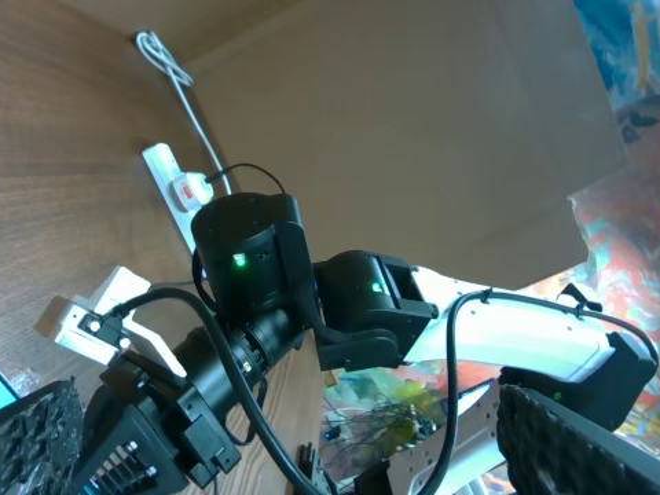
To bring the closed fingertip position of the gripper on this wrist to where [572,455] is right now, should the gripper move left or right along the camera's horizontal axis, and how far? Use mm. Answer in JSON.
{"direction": "right", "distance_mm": 48}

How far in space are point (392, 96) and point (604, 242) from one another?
2274 millimetres

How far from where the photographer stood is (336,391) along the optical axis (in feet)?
9.393

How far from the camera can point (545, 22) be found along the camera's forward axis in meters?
0.920

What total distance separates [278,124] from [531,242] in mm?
618

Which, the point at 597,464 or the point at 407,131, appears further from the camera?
the point at 407,131

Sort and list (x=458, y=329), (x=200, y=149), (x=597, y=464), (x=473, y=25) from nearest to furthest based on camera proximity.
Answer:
(x=597, y=464)
(x=458, y=329)
(x=200, y=149)
(x=473, y=25)

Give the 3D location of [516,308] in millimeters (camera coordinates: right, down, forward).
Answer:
(143, 47, 354)

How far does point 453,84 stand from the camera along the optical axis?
3.103 feet

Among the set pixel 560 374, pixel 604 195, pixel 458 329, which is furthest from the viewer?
pixel 604 195

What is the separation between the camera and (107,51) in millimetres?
630

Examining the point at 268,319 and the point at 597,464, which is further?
the point at 268,319

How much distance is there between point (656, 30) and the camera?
248.6 cm

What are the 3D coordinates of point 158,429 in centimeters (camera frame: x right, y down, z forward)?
(-9.4, 10.0, 23.8)

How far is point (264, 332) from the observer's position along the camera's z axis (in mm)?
288

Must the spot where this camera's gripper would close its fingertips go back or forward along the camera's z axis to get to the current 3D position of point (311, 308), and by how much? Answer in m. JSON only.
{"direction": "forward", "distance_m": 0.198}

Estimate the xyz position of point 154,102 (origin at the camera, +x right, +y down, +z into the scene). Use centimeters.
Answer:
(-29.4, -24.3, 72.6)

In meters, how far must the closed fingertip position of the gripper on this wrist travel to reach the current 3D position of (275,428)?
0.602

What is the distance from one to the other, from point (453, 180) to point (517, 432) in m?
0.944

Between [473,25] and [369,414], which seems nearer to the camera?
[473,25]

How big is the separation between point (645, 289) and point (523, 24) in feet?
7.906

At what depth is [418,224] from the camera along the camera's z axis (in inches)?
40.08

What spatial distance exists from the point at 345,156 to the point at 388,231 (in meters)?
0.195

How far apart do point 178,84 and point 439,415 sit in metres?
2.551

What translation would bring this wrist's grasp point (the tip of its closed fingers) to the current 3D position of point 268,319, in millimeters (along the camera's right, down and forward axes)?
(-33, 13, 195)

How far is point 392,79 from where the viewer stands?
945 mm

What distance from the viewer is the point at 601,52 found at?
2521 mm
